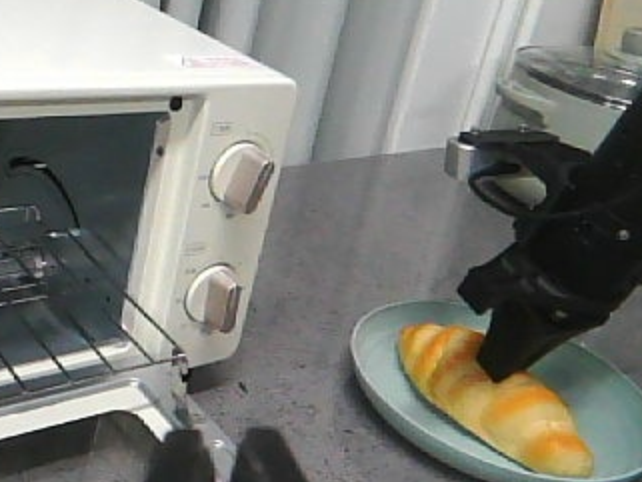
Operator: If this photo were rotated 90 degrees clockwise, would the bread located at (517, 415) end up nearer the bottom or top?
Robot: Bottom.
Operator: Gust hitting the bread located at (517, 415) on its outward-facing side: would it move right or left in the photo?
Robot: Left.
